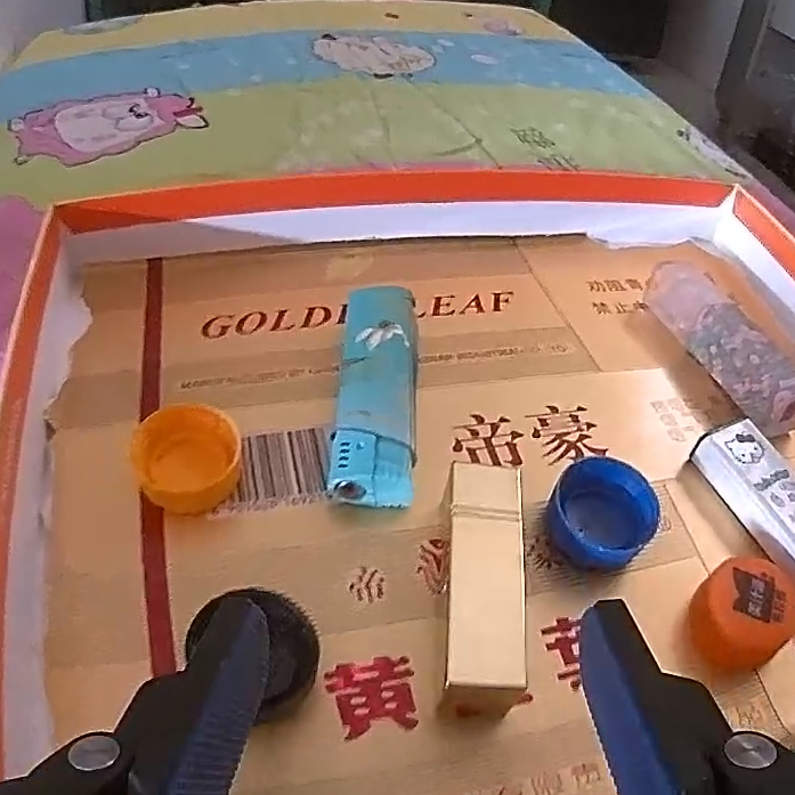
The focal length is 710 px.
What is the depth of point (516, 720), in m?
0.16
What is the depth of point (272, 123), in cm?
35.4
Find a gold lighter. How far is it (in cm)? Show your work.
Pixel: (485, 592)
Edges: (448, 588), (527, 591)
Size in the image = √((527 − 448)² + (591 − 588)²) = 79 px
True size ≈ 1.8 cm
Distance = focal length × true size ÷ size in the image = 710 × 1.8 ÷ 79 = 16.2 cm
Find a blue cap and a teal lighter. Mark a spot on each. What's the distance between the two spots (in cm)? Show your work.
Blue cap: at (602, 512), depth ≈ 19.2 cm
Teal lighter: at (376, 397), depth ≈ 19.9 cm
Offset across the image ≈ 7.1 cm
Depth offset = 19.9 − 19.2 = 0.7 cm
Distance = √(offset across the image² + depth offset²) = √(7.1² + 0.7²) = 7.1 cm
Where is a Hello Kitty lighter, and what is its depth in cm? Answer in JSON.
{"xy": [793, 514], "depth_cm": 19.2}
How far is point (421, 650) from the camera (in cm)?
16.5
